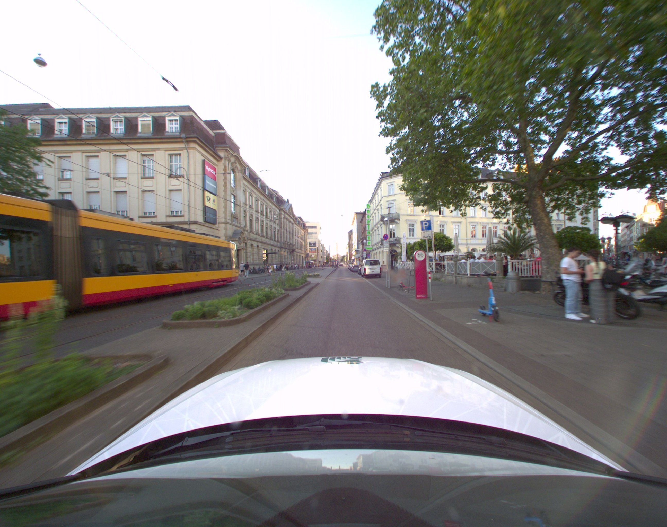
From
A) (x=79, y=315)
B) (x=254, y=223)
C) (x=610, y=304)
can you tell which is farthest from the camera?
(x=254, y=223)

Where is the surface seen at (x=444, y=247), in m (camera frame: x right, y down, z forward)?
(9.08, -1.26, 21.32)

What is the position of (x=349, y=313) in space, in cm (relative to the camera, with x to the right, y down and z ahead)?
(35, 155, 768)

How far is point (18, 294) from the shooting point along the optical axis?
241 inches

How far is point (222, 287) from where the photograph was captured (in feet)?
51.5

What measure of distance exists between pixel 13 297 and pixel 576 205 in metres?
24.4

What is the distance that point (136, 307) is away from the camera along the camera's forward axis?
8925mm

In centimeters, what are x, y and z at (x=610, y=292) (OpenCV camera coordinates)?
(609, 68, 559)

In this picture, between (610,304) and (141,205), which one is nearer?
(610,304)

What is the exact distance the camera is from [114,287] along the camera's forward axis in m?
8.71

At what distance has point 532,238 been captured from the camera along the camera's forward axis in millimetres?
46774

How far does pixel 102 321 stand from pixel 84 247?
2.90 meters

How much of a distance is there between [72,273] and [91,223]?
1653 millimetres

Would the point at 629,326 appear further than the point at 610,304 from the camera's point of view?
No

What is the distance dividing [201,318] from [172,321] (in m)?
0.66

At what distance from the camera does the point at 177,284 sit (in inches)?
474

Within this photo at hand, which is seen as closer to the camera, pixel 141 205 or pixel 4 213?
pixel 4 213

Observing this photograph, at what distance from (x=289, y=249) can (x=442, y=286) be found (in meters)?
65.7

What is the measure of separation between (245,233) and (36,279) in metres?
34.7

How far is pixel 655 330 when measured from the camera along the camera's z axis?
4.87m

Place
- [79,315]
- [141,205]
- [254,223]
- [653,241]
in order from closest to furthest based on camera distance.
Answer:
[79,315], [141,205], [254,223], [653,241]

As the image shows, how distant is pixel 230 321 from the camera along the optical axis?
18.9 ft

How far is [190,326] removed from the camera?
5.62m
